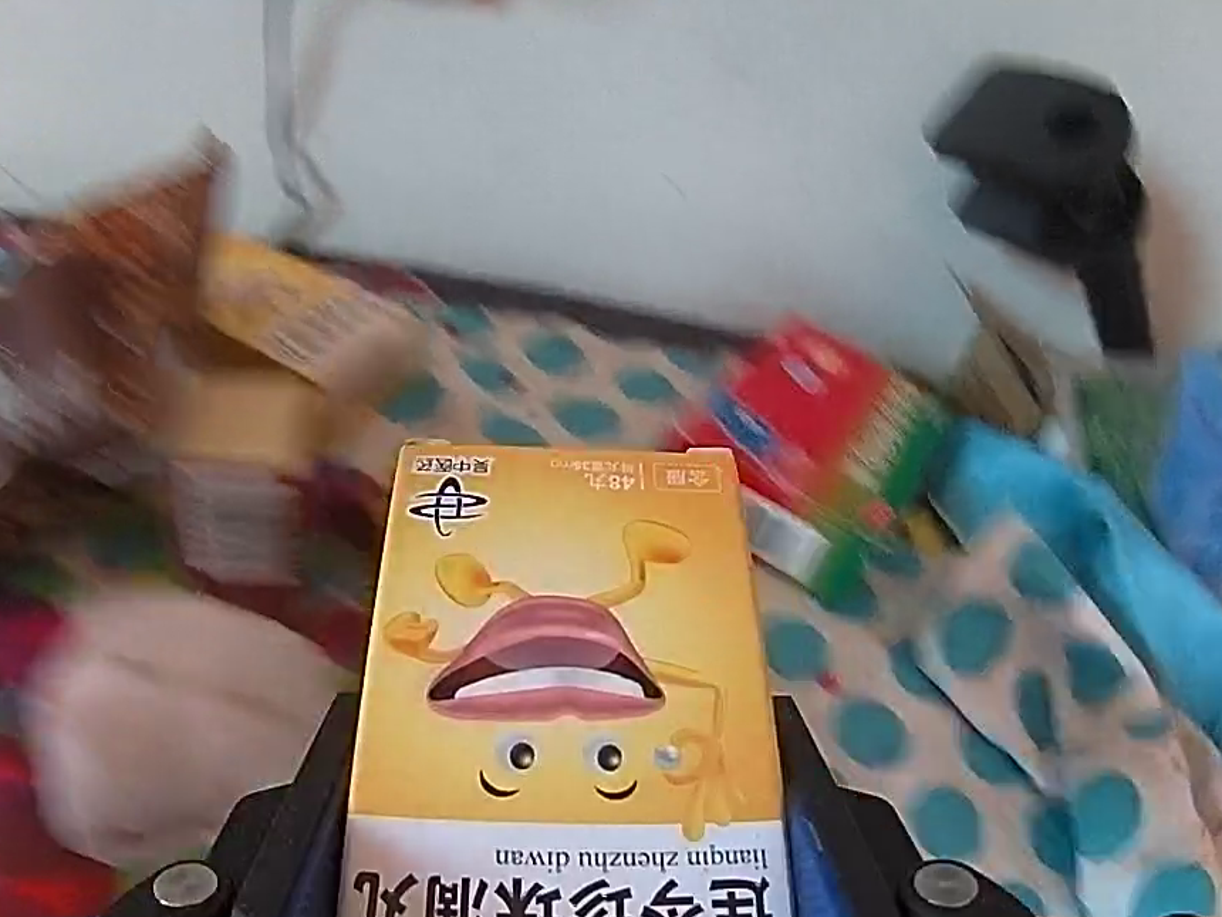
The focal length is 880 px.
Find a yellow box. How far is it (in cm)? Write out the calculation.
Position in the image: (566, 752)
Edge pixels: (353, 753), (778, 766)
Size in pixels = √((778 - 353)² + (766 - 753)²) = 425 px
Physical size ≈ 4.8 cm
Depth = focal length × physical size / size in pixels = 880 × 4.8 / 425 = 9.9 cm
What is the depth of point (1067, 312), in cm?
34.1
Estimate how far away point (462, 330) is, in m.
0.328
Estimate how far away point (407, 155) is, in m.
0.322
